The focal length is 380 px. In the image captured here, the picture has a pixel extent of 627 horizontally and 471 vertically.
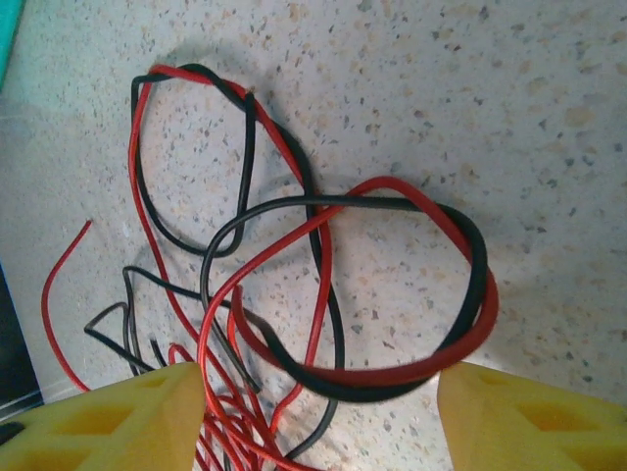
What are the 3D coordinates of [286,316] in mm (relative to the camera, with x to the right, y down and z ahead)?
(-11, 30, 149)

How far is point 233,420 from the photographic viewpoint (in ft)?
0.589

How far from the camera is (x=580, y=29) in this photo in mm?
73

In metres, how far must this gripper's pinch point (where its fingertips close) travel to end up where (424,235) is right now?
0.047

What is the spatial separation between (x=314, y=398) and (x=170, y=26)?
16.2cm

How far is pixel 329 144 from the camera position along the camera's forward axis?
4.63 inches

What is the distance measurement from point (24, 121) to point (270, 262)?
0.305 m

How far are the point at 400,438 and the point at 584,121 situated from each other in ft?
0.343

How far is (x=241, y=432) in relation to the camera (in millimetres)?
158

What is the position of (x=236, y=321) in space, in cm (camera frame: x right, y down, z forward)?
(-2.2, 2.3, 10.6)

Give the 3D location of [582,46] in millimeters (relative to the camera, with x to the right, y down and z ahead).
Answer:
(51, -37, 73)

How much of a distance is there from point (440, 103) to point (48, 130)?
0.305m

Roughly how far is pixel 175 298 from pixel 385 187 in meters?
0.143

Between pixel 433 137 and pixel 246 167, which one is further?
pixel 246 167

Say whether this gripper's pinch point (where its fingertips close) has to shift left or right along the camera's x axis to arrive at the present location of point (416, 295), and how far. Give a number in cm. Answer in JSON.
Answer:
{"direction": "right", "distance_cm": 2.8}

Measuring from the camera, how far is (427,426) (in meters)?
0.117

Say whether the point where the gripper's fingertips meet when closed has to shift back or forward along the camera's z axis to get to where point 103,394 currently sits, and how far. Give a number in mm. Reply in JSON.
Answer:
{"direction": "back", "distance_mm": 19}

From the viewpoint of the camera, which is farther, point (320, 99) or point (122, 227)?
point (122, 227)

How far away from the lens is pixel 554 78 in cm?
7.7

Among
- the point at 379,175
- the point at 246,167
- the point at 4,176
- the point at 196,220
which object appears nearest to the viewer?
the point at 379,175

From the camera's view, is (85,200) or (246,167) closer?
(246,167)

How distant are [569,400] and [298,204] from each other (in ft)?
0.273

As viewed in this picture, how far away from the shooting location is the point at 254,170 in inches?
5.62

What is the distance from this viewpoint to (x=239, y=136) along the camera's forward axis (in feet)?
0.473

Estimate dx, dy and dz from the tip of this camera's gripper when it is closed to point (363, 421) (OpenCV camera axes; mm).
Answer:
(16, 29, 41)

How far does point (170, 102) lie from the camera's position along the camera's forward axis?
0.169 metres

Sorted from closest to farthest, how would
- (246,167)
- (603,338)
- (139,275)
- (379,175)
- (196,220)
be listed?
(603,338)
(379,175)
(246,167)
(196,220)
(139,275)
